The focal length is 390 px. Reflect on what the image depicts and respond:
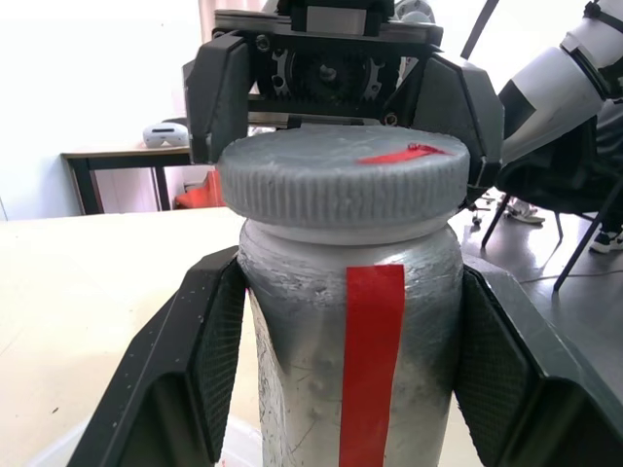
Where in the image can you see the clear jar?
(321, 341)

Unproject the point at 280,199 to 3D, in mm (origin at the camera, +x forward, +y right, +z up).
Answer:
(64, -6, 5)

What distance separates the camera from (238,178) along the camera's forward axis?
6.9 cm

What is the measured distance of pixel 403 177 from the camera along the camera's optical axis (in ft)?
0.204

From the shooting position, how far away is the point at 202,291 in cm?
7.8

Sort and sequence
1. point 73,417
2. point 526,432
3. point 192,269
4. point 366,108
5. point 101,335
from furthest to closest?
1. point 101,335
2. point 73,417
3. point 366,108
4. point 192,269
5. point 526,432

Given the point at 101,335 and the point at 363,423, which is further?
the point at 101,335

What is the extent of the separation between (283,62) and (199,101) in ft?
0.210

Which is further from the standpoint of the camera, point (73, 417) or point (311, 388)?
point (73, 417)

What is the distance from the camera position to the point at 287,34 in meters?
0.131

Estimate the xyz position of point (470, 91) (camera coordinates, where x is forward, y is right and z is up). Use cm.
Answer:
(9.0, 3.6, 3.2)

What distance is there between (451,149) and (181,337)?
0.196 feet

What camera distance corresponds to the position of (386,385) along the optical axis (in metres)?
0.074

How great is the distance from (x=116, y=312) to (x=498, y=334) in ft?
1.355

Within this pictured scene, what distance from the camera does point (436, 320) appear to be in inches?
2.88

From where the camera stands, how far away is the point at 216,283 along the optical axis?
0.080 metres

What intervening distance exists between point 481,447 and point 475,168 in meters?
0.056

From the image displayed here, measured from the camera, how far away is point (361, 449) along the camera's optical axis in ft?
0.264
